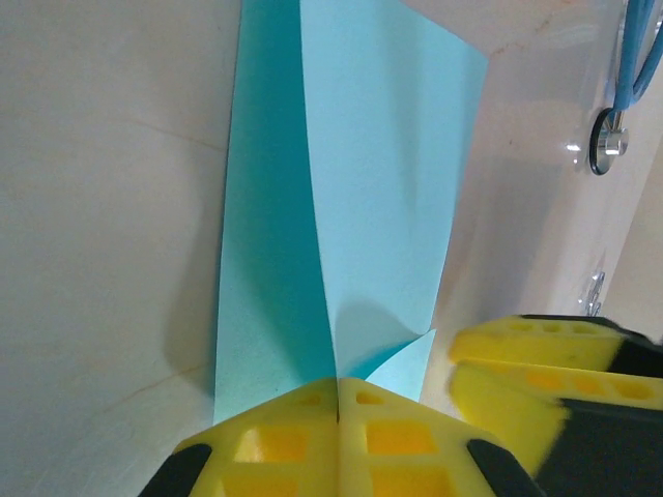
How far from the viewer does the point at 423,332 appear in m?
0.158

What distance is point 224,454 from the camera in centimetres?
6.1

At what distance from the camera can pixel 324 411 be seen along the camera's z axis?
0.243ft

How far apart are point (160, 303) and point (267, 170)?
33 millimetres

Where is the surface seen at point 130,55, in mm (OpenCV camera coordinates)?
(-30, -29, 60)

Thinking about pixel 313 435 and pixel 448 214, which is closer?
pixel 313 435

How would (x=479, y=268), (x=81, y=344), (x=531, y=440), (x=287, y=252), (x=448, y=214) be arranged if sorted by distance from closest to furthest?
(x=81, y=344)
(x=287, y=252)
(x=531, y=440)
(x=448, y=214)
(x=479, y=268)

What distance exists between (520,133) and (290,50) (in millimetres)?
136

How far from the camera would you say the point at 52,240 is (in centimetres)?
5.9

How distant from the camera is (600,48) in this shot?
0.234m

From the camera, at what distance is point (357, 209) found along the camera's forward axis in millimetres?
107

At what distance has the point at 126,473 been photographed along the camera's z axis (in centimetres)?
7.9

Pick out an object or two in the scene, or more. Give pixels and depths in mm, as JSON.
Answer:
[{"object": "paper", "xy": [373, 186], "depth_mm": 110}]

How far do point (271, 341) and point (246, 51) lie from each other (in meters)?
0.062

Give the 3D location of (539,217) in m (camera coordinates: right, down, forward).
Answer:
(0.120, -0.017, 0.235)

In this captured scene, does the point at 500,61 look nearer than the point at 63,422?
No

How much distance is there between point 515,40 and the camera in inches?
5.97

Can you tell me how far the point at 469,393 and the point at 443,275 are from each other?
44 mm
